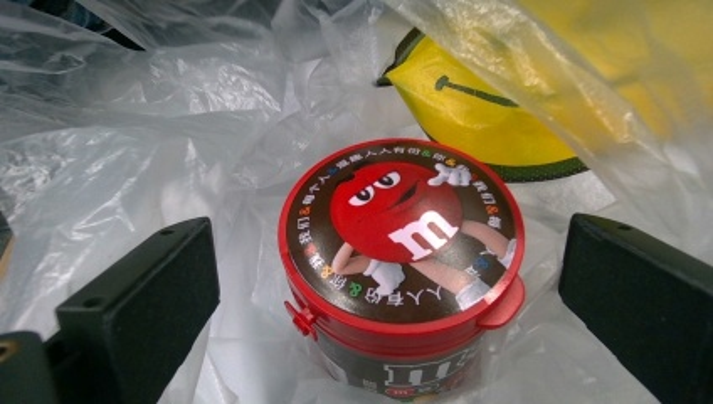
The spot at pixel <189, 95> appears at a camera distance of 0.261 metres.
The scene depth at the spot at pixel <422, 381> is 0.099 metres.
The depth of the spot at pixel <232, 170> is 0.216 metres.
